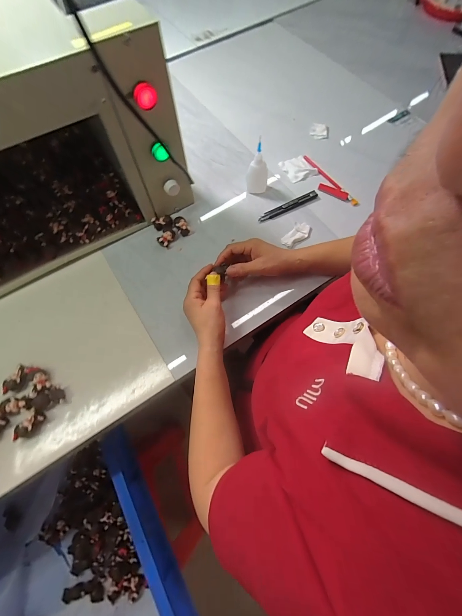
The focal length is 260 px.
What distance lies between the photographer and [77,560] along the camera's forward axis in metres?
0.539

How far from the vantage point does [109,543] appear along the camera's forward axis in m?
0.546

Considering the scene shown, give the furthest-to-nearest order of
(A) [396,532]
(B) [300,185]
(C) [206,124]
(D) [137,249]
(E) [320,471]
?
(C) [206,124] > (B) [300,185] > (D) [137,249] > (E) [320,471] > (A) [396,532]

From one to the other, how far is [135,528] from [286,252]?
57.3cm

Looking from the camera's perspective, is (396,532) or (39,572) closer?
(396,532)

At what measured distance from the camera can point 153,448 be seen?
82.5 centimetres

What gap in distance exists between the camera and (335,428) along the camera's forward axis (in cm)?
18.1

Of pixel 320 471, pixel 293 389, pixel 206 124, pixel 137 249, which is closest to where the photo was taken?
pixel 320 471

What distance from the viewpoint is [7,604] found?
51.4 centimetres

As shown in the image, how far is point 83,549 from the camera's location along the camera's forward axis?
21.47 inches

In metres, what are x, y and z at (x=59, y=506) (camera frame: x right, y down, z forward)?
(-0.382, 0.443, 0.589)

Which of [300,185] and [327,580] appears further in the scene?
[300,185]

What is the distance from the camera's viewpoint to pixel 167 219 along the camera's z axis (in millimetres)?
522

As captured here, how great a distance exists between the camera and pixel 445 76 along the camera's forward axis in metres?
0.749

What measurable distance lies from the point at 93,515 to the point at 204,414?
442 millimetres

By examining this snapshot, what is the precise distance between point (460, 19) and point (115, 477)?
1567 mm

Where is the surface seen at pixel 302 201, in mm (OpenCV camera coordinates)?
(150, -224, 554)

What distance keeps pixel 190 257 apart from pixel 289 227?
0.699ft

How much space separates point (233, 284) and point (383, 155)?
19.71 inches

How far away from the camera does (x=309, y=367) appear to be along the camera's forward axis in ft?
0.840

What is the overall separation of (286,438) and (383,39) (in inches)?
51.65

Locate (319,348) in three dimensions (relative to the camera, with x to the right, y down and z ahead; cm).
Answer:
(9.2, 4.1, 27.3)

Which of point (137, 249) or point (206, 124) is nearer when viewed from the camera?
point (137, 249)
